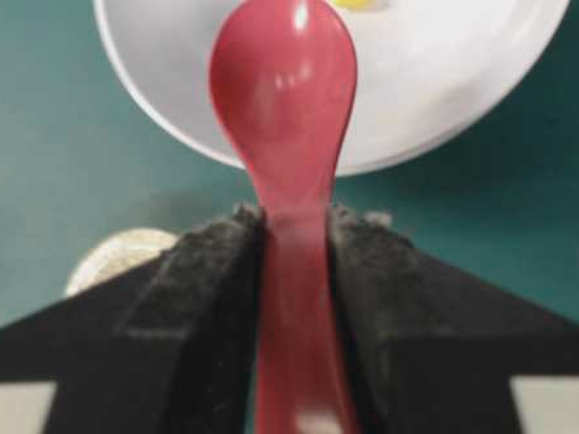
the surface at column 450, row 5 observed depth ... 30cm.
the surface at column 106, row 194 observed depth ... 34cm.
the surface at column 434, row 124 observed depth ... 26cm.
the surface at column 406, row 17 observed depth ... 30cm.
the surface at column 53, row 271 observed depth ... 34cm.
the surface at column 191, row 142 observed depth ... 26cm.
